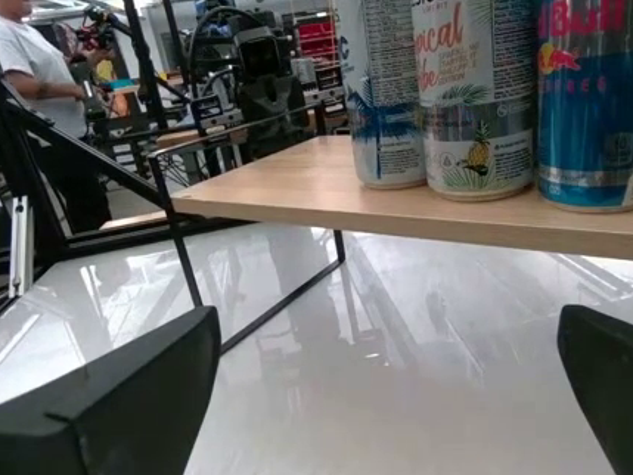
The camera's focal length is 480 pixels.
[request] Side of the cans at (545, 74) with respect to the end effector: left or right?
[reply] Going by the photo, right.
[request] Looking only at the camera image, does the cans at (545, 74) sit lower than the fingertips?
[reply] No.
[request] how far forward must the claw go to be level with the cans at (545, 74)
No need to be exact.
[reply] 12 cm forward.
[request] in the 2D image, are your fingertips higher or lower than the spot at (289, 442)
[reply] The fingertips are higher in the 2D image.
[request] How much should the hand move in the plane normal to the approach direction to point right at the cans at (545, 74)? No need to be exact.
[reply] It's 8 cm right and 6 cm up.
